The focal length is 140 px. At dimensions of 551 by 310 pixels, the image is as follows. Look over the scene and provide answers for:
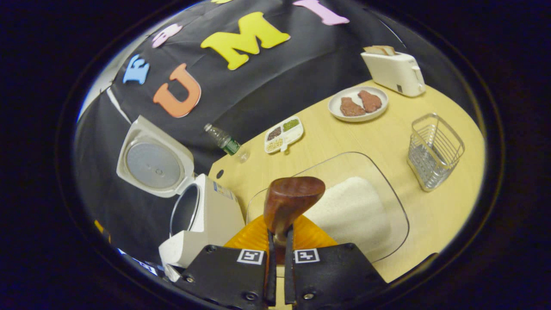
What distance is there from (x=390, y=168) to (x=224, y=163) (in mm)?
708

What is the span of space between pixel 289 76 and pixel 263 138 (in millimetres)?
361

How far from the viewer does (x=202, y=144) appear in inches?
30.37

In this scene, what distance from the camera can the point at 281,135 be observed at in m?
0.508

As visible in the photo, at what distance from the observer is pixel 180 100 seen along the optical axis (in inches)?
22.70

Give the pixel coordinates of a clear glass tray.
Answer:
[387, 189]

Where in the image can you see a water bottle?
(226, 141)

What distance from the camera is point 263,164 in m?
0.476

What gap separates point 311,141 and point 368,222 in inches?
11.94

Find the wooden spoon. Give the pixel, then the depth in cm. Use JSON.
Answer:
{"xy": [290, 202], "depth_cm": 7.1}

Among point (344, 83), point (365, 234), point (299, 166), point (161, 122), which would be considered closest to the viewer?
point (365, 234)

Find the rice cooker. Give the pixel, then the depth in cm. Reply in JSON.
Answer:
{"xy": [207, 215], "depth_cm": 21.1}

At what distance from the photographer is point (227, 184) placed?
1.748ft

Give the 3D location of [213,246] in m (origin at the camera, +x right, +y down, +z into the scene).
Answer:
(-0.040, 0.063, 0.063)

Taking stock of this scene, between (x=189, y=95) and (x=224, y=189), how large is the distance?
2.061 ft

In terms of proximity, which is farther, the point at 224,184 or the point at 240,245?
the point at 224,184

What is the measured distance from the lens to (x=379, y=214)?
0.532ft

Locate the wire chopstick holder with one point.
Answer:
(434, 151)

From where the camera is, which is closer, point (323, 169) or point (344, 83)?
point (323, 169)

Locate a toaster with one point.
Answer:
[392, 69]

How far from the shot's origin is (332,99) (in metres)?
0.433

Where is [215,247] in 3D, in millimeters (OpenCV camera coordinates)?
(-39, 64, 63)

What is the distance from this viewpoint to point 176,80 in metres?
0.489
